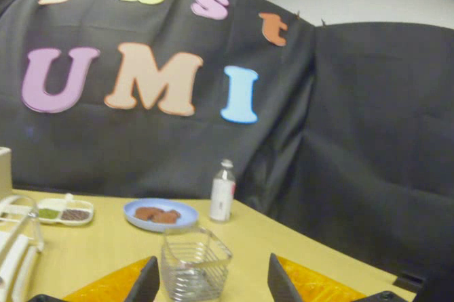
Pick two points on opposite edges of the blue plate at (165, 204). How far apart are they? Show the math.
Physical size ≈ 21.1 cm
Opposite edges: (124, 213), (198, 217)
Apparent size = √((198 − 124)² + (217 − 213)²) = 74 px
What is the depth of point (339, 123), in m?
1.01
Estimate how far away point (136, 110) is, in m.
0.80
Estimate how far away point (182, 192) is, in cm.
94.3
